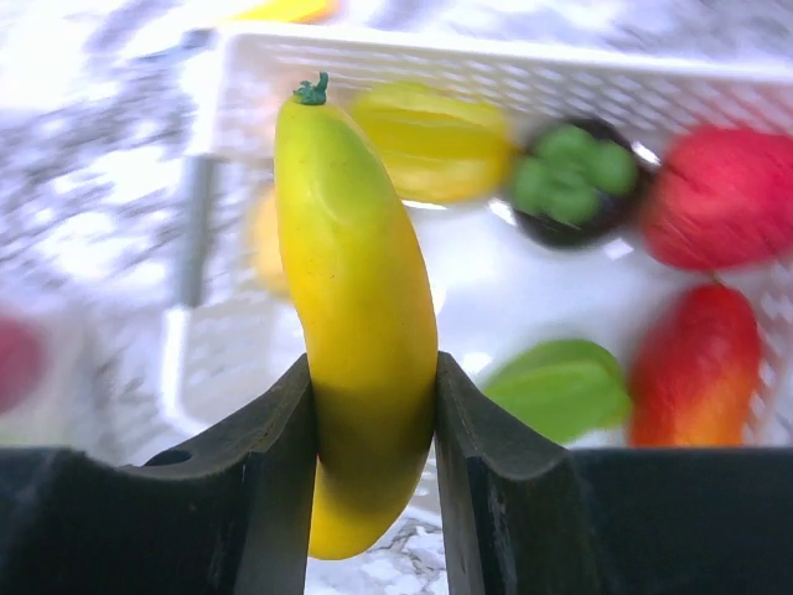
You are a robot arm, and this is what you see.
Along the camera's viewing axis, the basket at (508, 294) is 28.1 centimetres out.
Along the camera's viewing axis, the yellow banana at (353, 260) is 9.6 centimetres out.
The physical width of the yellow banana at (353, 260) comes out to 3.1 centimetres.
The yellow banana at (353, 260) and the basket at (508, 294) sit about 19.8 centimetres from each other.
